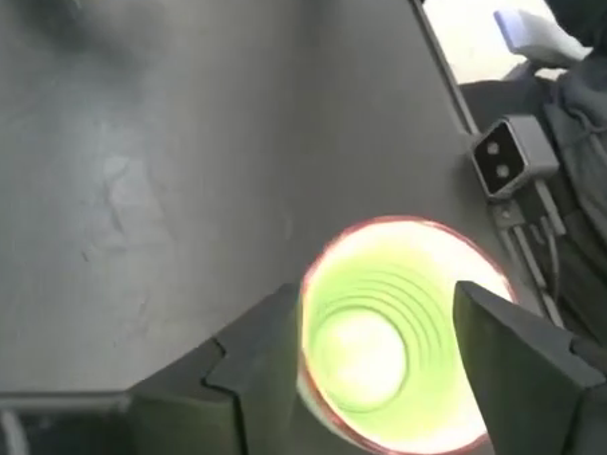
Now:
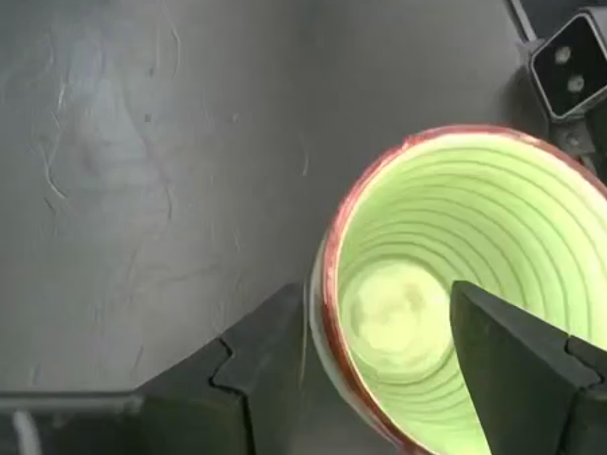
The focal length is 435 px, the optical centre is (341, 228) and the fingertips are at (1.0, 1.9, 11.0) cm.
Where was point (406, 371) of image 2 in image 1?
[369, 400]
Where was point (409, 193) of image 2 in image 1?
[365, 259]
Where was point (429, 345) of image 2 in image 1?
[387, 379]
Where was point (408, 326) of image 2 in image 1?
[370, 363]
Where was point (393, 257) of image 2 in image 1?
[357, 307]
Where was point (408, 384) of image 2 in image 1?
[370, 411]
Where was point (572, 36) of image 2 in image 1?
[498, 136]
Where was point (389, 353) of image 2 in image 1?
[354, 386]
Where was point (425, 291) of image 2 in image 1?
[384, 336]
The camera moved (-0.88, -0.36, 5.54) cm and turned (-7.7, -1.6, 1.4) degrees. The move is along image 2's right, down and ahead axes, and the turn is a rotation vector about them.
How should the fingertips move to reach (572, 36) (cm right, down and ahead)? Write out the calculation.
Match in image 1: (498, 136)
Lens distortion: small
Corrected for the turn = (498, 136) rotated by (7.7, 1.6, -1.4) degrees = (515, 67)
Parallax in x = 515 - 572 = -57 px
Pixels from centre = 515 - 341 = 174 px
Depth = (focal length * move right - pixels from centre * move ahead) / parallax = (435 * (-0.88) - 174 * 5.54) / (-57) = (-382.8 - 963.96) / (-57) = -1346.76 / (-57) = 23.6 cm
Right of the camera: about 12.7 cm
Down from the camera: about -10.6 cm
From the fingertips = (right, down, depth) - fingertips = (12.7, -10.6, 23.6) - (1.0, 1.9, 11.0) = (11.7, -12.5, 12.6) cm
Between the fingers? no
